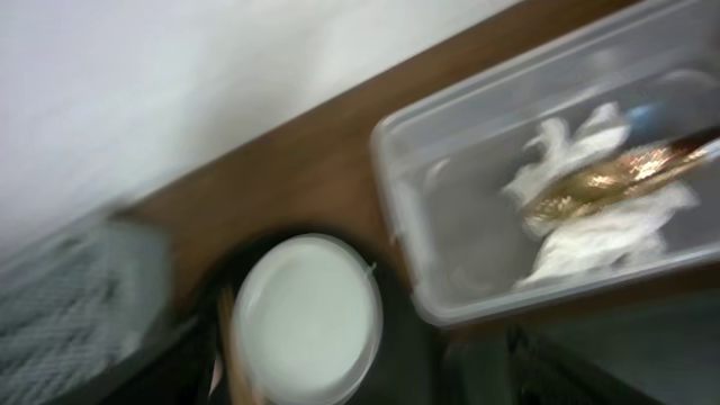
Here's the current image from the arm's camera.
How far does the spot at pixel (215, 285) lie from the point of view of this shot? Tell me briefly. 48.7 centimeters from the camera.
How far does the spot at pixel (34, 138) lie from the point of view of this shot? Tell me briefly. 43.1 centimeters from the camera.
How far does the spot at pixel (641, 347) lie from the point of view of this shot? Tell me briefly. 30.0 centimeters from the camera.
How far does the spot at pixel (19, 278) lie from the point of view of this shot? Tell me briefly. 55.3 centimeters from the camera.
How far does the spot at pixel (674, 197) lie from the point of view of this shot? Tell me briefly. 30.4 centimeters from the camera.
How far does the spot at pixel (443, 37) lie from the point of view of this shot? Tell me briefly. 46.0 centimeters from the camera.
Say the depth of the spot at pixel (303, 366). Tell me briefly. Estimated at 41.1 centimeters.
